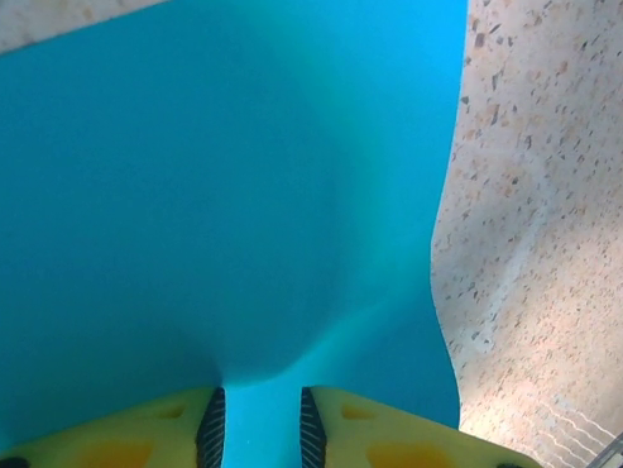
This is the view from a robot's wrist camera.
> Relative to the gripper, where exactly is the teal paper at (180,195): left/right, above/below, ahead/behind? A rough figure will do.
1 cm to the left, 5 cm up and 0 cm back.
